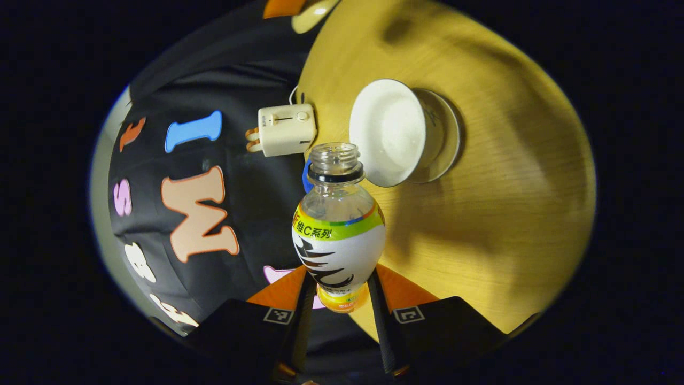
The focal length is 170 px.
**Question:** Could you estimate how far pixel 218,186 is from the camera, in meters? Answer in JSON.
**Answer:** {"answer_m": 0.487}

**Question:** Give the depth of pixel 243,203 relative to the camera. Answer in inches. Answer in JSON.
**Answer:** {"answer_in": 20.7}

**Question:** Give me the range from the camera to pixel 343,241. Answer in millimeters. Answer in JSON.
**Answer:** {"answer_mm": 81}

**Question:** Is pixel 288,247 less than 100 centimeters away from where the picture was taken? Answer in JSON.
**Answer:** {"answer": true}

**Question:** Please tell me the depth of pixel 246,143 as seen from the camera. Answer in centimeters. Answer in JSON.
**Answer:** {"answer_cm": 55.1}

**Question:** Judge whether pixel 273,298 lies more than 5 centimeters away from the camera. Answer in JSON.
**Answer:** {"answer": true}

